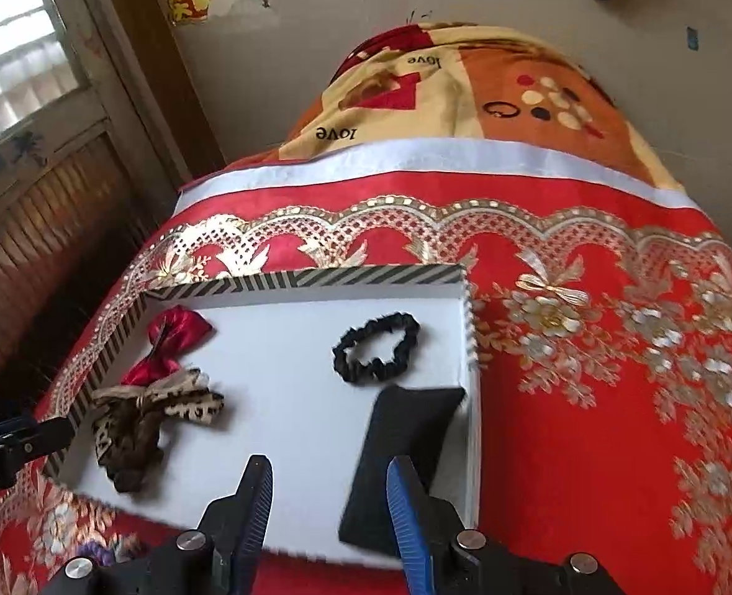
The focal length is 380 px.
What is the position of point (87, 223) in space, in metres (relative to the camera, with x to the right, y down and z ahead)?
(-0.463, -0.151, 0.522)

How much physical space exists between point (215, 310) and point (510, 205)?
317mm

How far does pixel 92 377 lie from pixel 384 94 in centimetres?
49.3

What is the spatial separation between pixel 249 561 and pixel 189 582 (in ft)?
0.05

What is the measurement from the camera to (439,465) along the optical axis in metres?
0.21

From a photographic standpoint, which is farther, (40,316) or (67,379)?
(40,316)

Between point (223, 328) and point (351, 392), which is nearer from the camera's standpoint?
point (351, 392)

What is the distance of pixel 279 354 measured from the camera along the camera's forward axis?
306 mm

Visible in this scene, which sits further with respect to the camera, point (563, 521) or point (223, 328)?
point (223, 328)

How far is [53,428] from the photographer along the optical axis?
6.02 inches

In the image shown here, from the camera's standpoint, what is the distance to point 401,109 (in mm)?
458

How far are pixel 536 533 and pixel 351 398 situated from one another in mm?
155

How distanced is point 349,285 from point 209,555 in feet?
0.91

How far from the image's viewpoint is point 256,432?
253mm

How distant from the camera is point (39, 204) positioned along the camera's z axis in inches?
16.51

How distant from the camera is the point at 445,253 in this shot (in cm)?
36.0

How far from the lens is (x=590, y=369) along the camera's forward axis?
9.92 inches

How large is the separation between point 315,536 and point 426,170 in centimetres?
36.2

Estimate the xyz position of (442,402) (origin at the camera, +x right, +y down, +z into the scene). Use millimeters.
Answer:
(46, 60, 215)

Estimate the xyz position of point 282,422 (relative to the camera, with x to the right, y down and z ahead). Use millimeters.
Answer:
(-59, 88, 257)

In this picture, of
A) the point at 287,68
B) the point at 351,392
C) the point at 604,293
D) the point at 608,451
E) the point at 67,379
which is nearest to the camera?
the point at 608,451

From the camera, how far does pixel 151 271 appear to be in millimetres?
451

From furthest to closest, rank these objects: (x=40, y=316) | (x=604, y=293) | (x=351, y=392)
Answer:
(x=40, y=316), (x=604, y=293), (x=351, y=392)
